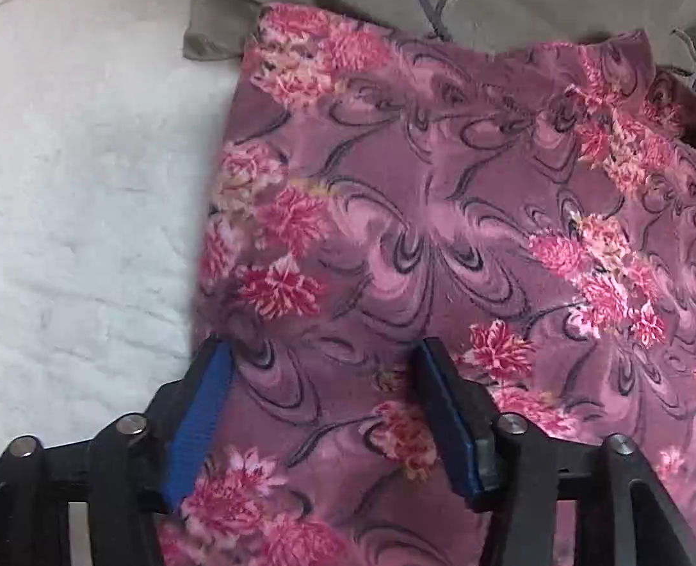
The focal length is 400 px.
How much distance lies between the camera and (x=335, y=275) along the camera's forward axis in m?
0.116

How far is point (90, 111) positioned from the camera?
14.4cm

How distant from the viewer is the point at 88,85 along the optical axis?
0.480 feet

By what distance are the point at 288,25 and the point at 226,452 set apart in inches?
6.22

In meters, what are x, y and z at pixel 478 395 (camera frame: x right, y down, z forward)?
(0.032, 0.027, 0.090)

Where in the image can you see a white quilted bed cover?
(8, 224)

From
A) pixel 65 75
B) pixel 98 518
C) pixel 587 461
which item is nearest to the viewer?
pixel 98 518

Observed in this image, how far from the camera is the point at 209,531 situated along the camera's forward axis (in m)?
0.097

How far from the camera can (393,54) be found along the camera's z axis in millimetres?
146

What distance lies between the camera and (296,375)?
0.372 feet

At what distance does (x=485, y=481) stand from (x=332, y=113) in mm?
124

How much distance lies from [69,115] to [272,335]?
5.76 inches

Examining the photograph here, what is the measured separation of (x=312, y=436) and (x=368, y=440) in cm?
1.6

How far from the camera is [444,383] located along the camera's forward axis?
0.096m

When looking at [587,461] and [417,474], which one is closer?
[587,461]

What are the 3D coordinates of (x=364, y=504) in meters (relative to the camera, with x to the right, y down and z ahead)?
(0.006, 0.066, 0.105)

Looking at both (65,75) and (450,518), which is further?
(65,75)

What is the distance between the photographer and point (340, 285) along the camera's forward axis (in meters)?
0.117
